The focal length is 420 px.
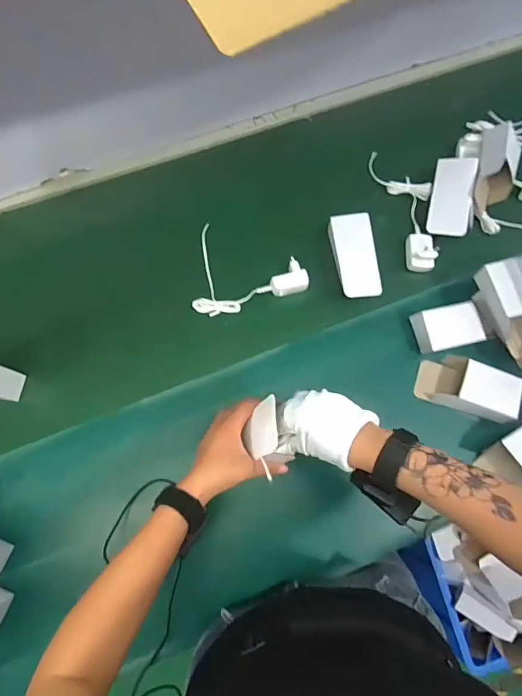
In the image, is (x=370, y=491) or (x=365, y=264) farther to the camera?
(x=365, y=264)

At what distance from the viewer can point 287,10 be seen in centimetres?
30.0

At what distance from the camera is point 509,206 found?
2.545ft

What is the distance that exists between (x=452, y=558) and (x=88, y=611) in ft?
2.790

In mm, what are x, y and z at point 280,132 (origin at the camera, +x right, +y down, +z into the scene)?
(36, -398, 785)

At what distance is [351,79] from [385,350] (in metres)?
0.520

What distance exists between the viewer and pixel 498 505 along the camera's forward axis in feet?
1.161

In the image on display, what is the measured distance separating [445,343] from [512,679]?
107.1cm

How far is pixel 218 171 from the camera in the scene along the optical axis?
31.55 inches

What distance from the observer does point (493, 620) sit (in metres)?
0.903

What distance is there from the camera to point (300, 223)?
79.0 centimetres

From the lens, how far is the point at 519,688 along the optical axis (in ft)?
3.606

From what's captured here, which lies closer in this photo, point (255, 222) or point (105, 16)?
point (105, 16)

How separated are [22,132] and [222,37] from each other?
22.01 inches

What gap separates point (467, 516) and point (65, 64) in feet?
2.646

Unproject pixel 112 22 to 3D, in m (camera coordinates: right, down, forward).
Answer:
(-0.225, -0.494, 0.644)

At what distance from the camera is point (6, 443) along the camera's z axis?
651 millimetres

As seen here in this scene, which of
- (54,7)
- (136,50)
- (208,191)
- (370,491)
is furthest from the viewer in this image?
(208,191)

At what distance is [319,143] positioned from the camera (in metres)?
0.775

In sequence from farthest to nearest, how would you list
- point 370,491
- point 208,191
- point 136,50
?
point 208,191
point 136,50
point 370,491

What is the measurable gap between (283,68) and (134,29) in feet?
0.824

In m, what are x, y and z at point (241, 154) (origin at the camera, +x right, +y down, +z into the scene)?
(-0.037, -0.363, 0.796)

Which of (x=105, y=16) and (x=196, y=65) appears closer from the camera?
(x=105, y=16)
